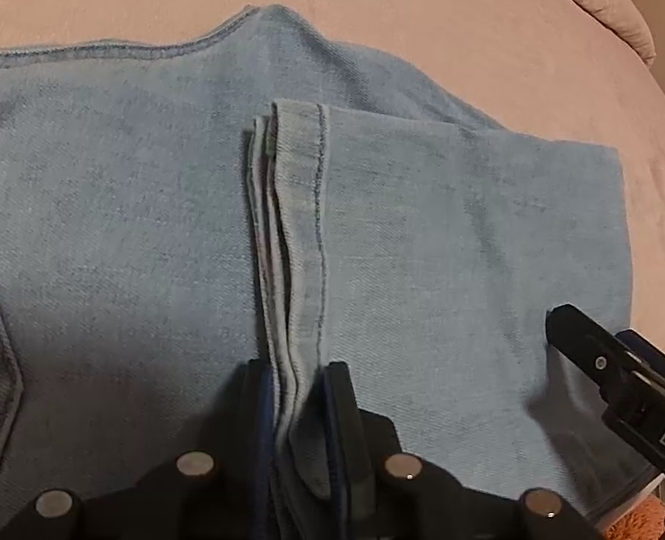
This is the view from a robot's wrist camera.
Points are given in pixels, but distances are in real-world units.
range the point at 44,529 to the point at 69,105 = 112 mm
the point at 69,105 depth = 112 mm
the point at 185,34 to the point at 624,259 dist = 257 mm
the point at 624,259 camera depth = 232 mm
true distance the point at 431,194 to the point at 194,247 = 89 mm
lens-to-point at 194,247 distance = 120 mm
